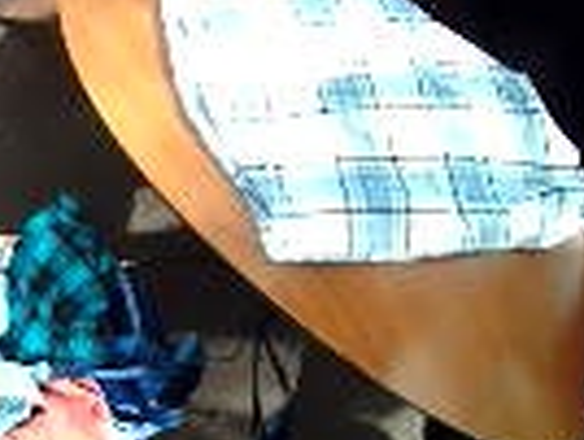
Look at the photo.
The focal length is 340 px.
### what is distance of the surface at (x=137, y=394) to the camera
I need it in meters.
0.438 meters

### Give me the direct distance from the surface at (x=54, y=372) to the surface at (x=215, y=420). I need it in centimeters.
65.1 centimeters

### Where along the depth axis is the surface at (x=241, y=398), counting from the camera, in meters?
0.899 meters

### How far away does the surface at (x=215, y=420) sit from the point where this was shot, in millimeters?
884 millimeters

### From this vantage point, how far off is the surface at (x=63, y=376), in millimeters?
361 millimeters

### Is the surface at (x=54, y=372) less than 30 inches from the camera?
yes

